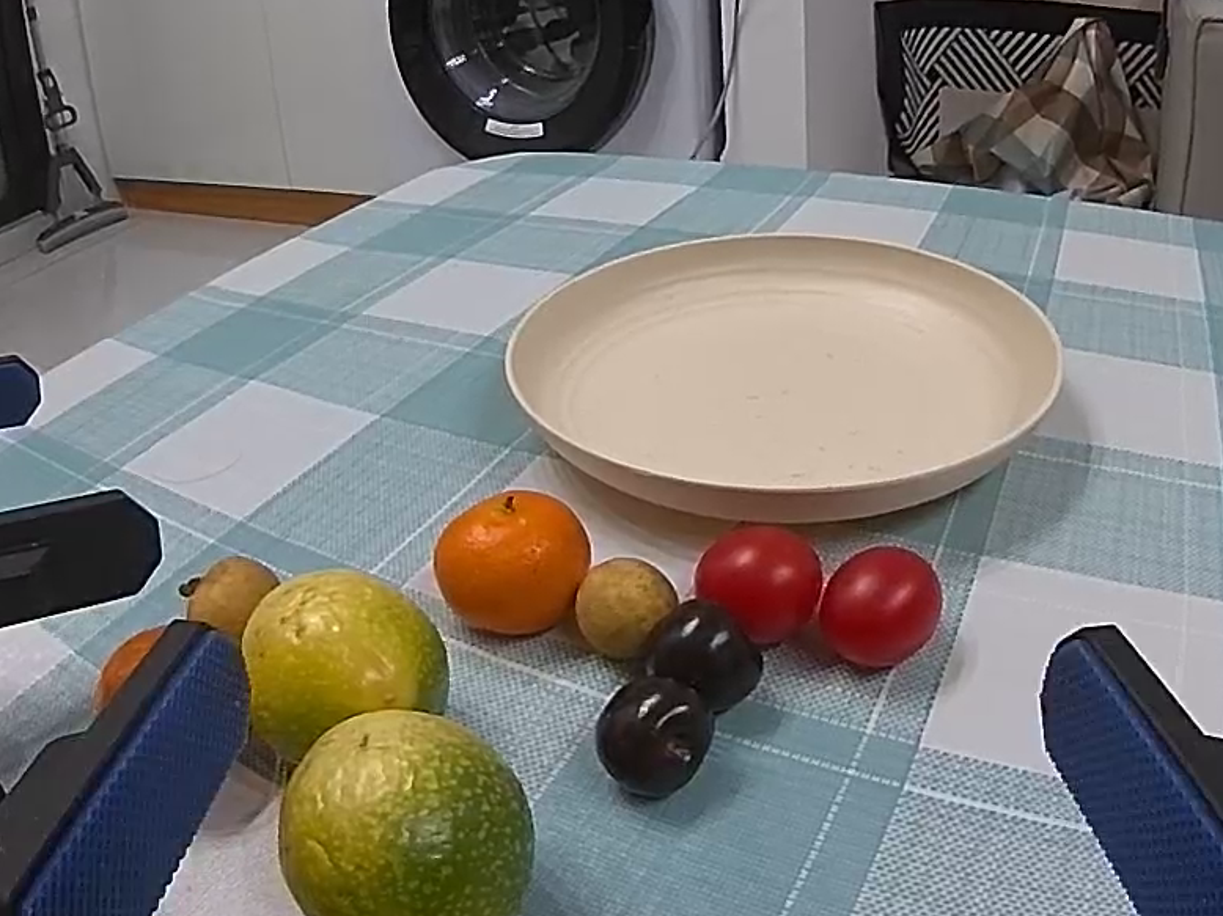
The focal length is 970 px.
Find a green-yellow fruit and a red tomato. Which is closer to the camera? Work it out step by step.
Green-yellow fruit: at (404, 825), depth ≈ 14.3 cm
Red tomato: at (761, 571), depth ≈ 22.7 cm
Depths: 14.3 < 22.7
Closer to the camera: green-yellow fruit
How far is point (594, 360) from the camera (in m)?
0.38
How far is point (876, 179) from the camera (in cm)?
57.7
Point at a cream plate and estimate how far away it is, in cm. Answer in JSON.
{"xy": [788, 379], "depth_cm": 35.4}
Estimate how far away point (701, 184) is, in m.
0.59
